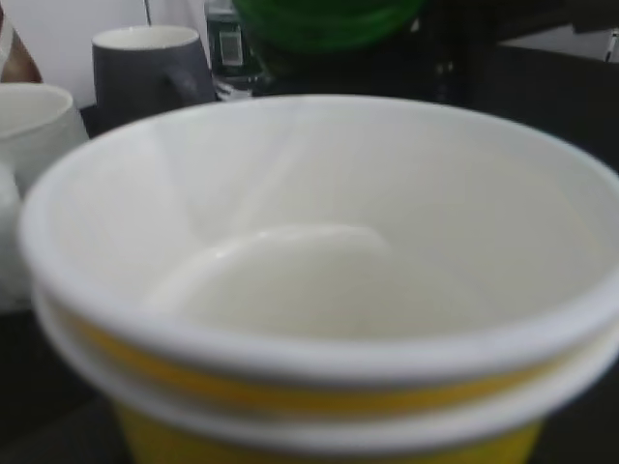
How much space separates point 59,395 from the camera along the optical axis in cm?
17.2

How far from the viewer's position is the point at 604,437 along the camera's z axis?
161 millimetres

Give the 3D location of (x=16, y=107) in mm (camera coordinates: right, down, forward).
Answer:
(-144, -53, 237)

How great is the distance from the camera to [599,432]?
0.163m

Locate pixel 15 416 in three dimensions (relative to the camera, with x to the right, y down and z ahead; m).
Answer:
(-0.101, 0.069, 0.165)

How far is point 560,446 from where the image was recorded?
6.21 inches

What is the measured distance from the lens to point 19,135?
18.9 centimetres

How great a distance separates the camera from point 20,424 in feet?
0.533

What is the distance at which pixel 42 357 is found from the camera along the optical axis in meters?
0.185

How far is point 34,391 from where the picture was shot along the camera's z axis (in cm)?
17.3

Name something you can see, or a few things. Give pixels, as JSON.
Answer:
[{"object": "green bottle", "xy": [324, 19]}]

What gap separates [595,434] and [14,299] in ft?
0.760
